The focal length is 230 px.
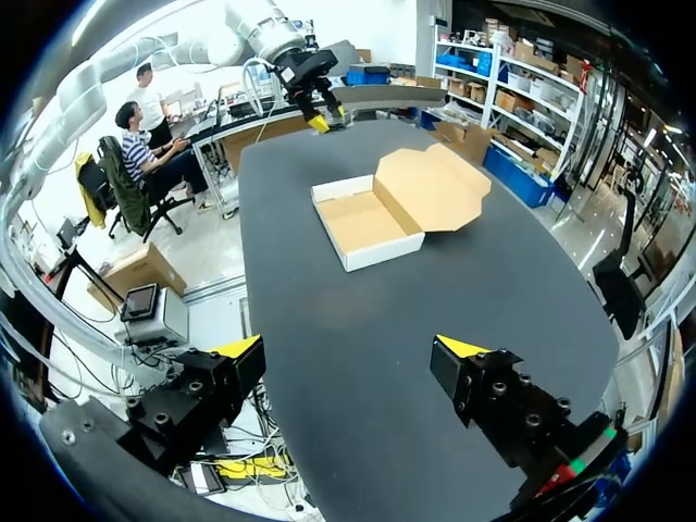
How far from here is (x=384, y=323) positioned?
12.15 inches

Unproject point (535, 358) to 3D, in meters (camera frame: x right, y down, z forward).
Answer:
(0.295, 0.154, 0.250)

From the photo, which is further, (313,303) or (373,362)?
(313,303)

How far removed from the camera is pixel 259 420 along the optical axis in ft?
2.38

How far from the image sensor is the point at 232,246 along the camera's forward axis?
141.9 centimetres

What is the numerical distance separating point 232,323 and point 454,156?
1.13 m

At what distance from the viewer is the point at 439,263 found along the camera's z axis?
373 millimetres

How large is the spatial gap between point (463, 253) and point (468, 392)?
14.33 inches

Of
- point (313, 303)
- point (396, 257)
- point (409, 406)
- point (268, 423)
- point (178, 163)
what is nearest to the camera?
point (409, 406)

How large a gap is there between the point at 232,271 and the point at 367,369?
126.2 centimetres

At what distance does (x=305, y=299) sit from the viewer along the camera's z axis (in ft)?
1.09

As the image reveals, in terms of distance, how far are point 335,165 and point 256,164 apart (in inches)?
10.01

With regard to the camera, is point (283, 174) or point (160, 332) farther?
point (160, 332)

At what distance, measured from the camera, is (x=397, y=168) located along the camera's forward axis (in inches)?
18.33

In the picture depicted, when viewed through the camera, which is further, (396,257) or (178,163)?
(178,163)

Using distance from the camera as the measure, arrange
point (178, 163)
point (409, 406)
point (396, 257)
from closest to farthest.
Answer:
point (409, 406)
point (396, 257)
point (178, 163)

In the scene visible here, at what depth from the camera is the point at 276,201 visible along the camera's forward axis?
487mm

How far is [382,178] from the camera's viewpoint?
464 millimetres

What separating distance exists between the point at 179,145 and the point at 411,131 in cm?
179.5

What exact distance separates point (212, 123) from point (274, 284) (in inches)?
56.93

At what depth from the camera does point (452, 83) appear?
2.28m

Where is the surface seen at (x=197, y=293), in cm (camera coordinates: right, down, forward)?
(-91.3, 18.8, 113.7)

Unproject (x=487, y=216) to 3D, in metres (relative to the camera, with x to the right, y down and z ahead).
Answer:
(0.318, -0.103, 0.456)
